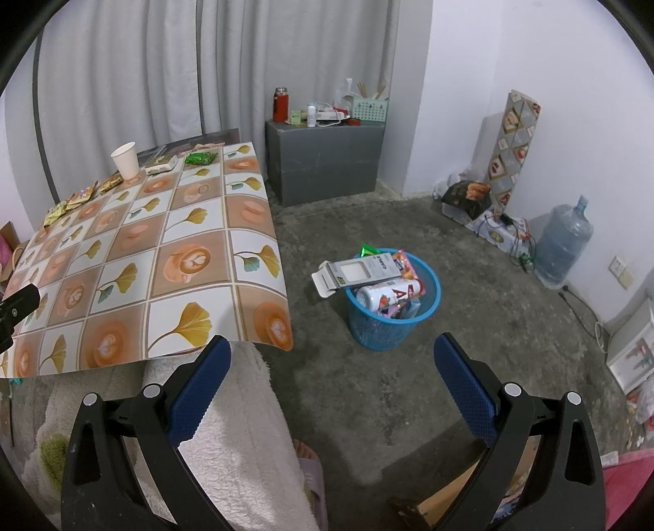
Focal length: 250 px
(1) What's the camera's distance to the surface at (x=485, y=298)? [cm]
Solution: 96.9 cm
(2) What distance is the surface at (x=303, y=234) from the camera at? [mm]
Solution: 1157 mm
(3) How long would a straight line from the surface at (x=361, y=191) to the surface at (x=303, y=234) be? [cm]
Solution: 54.7 cm
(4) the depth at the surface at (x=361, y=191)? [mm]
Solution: 1487 mm
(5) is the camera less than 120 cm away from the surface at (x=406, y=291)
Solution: Yes
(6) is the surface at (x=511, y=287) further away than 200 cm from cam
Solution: No
